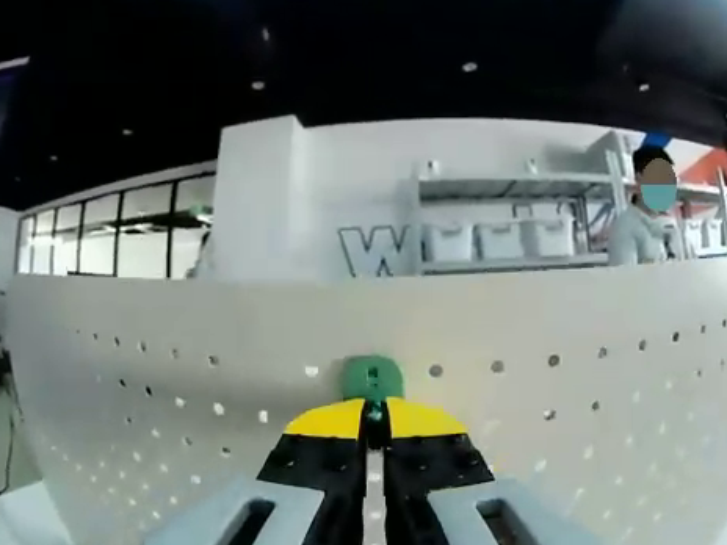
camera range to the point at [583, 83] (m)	1.94
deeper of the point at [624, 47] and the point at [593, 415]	point at [624, 47]
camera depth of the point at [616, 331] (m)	0.12
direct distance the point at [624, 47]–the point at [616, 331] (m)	2.78
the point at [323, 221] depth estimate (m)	2.73
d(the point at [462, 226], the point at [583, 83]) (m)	1.72
